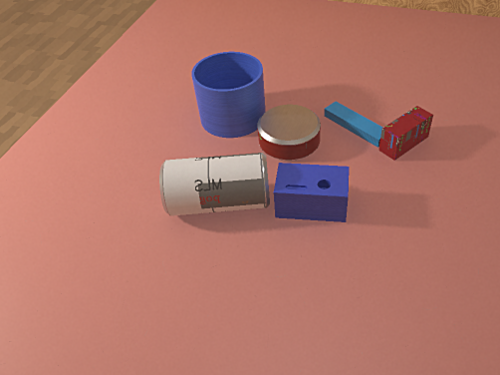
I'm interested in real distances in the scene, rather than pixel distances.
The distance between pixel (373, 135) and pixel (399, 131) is 0.05 m.
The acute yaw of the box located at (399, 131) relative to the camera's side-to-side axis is 38°.
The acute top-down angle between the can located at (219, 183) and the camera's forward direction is 87°.
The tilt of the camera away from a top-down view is 44°.
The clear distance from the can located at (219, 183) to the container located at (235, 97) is 0.09 m.
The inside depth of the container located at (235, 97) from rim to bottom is 0.07 m.
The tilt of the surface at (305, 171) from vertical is 90°.
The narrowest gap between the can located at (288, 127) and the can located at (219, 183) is 0.04 m.
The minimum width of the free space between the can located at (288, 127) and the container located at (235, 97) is 0.01 m.
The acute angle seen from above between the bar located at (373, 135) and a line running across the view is 49°.
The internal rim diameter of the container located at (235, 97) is 0.09 m.
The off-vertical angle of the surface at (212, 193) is 26°.
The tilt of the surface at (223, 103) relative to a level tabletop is 90°.
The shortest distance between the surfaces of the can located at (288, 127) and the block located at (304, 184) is 0.05 m.
